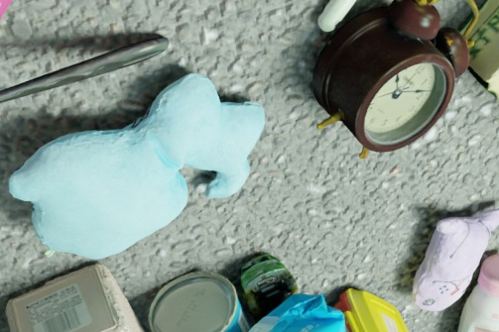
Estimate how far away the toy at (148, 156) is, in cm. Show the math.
Opposite edges: (33, 227), (264, 110)
Real size ≈ 16.5 cm
Size in the image = √((264 − 33)² + (227 − 110)²) = 259 px
Focal length ≈ 910 px
Depth = focal length × real size / size in the image = 910 × 16.5 / 259 = 58.0 cm
